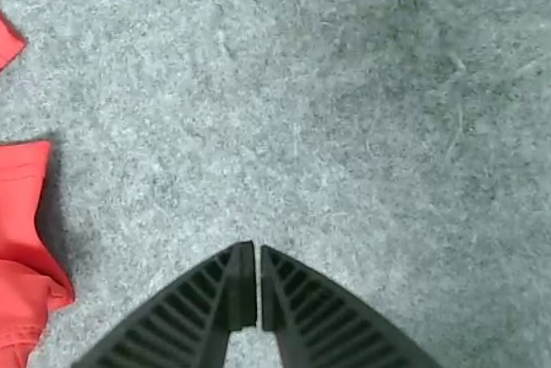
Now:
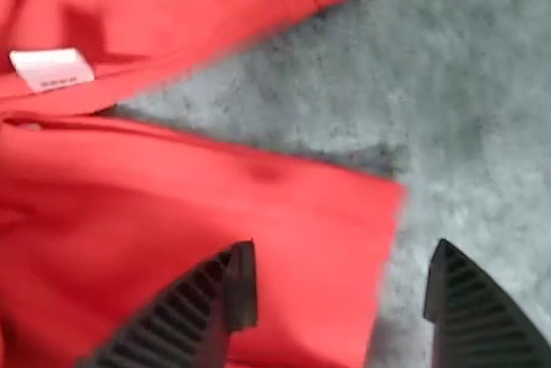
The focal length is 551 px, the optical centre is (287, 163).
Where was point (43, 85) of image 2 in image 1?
out of view
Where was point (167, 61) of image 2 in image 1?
out of view
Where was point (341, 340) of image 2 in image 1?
[28, 233]
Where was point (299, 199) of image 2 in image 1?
[4, 164]
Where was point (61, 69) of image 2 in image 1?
out of view
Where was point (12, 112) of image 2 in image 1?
out of view
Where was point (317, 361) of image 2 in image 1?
[20, 250]
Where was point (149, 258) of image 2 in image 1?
out of view
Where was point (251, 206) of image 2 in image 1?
out of view
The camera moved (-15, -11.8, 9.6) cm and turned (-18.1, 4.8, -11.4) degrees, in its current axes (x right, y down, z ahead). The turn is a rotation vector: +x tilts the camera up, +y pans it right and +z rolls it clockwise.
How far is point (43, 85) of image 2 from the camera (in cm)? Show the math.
Match in image 1: out of view, so can't triangulate
Estimated depth ≈ 13.6 cm
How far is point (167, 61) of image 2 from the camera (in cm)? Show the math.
Match in image 1: out of view, so can't triangulate
Estimated depth ≈ 13.8 cm
